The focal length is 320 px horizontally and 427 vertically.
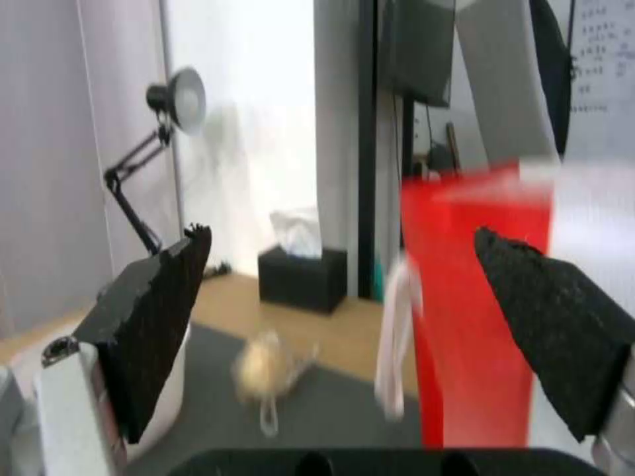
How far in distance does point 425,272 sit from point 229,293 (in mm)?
776

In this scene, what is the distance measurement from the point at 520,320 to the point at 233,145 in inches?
38.10

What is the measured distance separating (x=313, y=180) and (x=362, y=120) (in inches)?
7.14

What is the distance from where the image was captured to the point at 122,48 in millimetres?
1092

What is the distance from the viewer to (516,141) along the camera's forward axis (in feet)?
5.096

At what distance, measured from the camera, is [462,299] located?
0.597 ft

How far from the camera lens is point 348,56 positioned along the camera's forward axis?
3.122 feet

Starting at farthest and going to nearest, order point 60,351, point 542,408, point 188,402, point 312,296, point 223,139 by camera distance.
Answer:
point 223,139
point 312,296
point 188,402
point 542,408
point 60,351

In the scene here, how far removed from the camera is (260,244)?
3.249ft

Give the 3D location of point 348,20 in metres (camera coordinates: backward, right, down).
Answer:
(-0.935, 0.088, -0.477)

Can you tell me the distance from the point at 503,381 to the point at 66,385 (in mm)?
179

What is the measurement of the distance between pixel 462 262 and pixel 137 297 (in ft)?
0.519

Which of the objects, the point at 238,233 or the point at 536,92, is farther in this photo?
the point at 536,92

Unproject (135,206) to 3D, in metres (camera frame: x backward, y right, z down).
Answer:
(-1.153, -0.655, -0.088)

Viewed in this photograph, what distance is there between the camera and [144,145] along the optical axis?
901 mm

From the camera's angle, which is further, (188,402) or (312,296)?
(312,296)

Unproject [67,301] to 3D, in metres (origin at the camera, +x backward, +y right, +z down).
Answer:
(-1.123, -0.882, 0.163)

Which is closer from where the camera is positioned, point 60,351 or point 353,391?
point 60,351

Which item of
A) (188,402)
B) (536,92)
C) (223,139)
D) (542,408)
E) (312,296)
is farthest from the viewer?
(536,92)

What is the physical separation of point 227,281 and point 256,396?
0.521 m

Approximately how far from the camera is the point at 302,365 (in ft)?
1.958

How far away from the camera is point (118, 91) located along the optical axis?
113.8 centimetres

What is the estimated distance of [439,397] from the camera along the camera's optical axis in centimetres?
21.1
